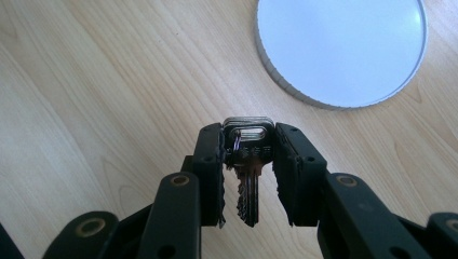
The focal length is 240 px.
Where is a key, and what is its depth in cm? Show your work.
Position in the image: (248, 131)
Endpoints: (248, 118), (248, 225)
Size in pixels = 225 - 118 = 107 px
True size ≈ 4.7 cm
Distance from the camera = focal length * true size / size in pixels = 240 * 4.7 / 107 = 10.5 cm
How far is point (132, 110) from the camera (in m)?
0.218
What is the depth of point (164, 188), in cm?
6.7
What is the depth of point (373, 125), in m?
0.230
